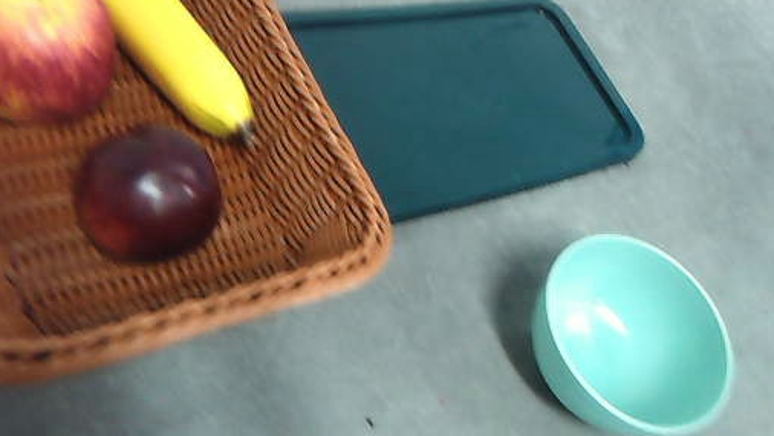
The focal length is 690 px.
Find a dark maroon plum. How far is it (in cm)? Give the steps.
Location: (150, 193)
Edge pixels: (78, 217), (216, 172)
Size in pixels = √((216 − 78)² + (217 − 172)²) = 145 px
Physical size ≈ 6.3 cm
Distance from the camera = focal length × physical size ÷ size in pixels = 690 × 6.3 ÷ 145 = 30.0 cm
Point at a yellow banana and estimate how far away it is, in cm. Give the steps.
Location: (156, 29)
Edge pixels: (128, 51), (184, 6)
Size in pixels = √((184 − 128)² + (51 − 6)²) = 72 px
Physical size ≈ 3.8 cm
Distance from the camera = focal length × physical size ÷ size in pixels = 690 × 3.8 ÷ 72 = 36.4 cm
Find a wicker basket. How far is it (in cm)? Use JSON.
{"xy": [285, 224], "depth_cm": 37.9}
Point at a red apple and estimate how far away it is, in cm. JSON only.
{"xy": [31, 35], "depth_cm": 30.4}
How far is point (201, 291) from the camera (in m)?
0.348
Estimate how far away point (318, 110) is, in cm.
36.0
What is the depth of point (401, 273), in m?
0.411
